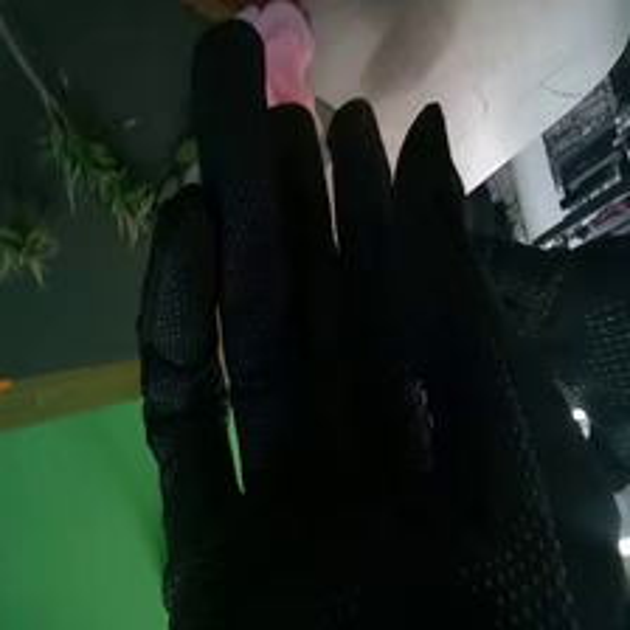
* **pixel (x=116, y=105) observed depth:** 0.145 m
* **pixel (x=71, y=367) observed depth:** 0.315 m
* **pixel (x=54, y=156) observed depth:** 0.144 m
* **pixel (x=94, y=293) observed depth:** 0.244 m
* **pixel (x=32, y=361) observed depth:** 0.276 m
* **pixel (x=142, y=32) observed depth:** 0.131 m
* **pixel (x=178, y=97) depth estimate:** 0.156 m
